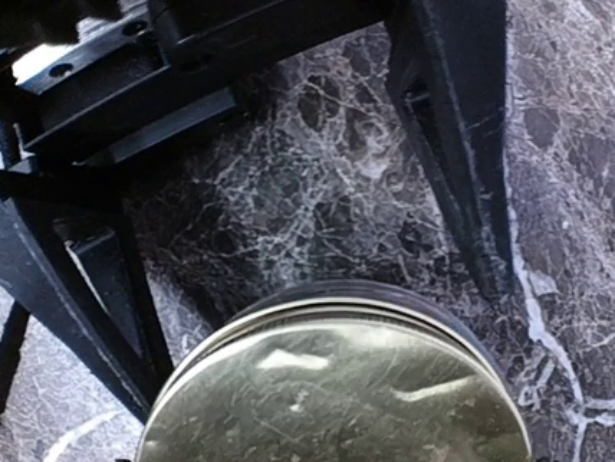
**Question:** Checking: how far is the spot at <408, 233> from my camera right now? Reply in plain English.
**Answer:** The range from the camera to the spot at <408, 233> is 16.6 centimetres.

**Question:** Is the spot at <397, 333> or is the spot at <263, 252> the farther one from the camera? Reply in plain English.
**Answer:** Checking the spot at <397, 333> against the spot at <263, 252>, the farther from the camera turns out to be the spot at <263, 252>.

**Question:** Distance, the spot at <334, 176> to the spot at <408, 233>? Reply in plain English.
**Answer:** Between the spot at <334, 176> and the spot at <408, 233>, the distance is 3.2 centimetres.

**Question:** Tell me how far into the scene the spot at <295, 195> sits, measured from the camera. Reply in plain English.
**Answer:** The camera is separated from the spot at <295, 195> by 16.5 centimetres.

